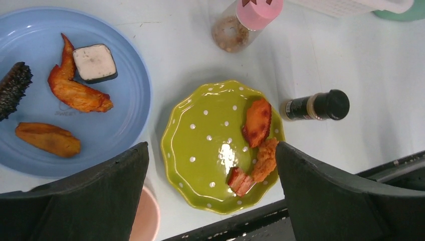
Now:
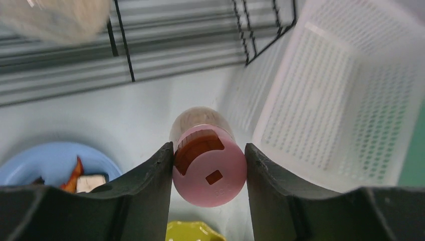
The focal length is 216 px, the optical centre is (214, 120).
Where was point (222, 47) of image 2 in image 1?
out of view
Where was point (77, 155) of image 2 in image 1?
[63, 35]
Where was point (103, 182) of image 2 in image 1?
[107, 50]
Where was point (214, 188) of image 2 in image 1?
moved
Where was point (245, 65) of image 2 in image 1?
out of view
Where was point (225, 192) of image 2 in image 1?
moved
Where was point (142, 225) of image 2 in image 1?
on the gripper
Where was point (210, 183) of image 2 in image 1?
moved
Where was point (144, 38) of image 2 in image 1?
out of view
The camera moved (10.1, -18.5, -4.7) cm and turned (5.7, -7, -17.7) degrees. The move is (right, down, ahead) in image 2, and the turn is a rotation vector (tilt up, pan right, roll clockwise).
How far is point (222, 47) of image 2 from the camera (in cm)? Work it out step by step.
In image 1: out of view, so can't triangulate
Depth ≈ 41.3 cm
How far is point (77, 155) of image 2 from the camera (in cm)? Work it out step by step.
In image 1: (63, 35)
Lens distortion: small
With the camera's turn undone = (63, 35) rotated by (-5.7, 7, 17.7) degrees = (130, 30)
Parallax in y = 30 − 155 = -125 px
Pixels from centre = 30 − 120 = -90 px
Depth = (focal length × move down − pixels from centre × move ahead) / parallax = (216 × (-18.5) − (-90) × (-4.7)) / (-125) = (-3996 − 423) / (-125) = -4419 / (-125) = 35.4 cm
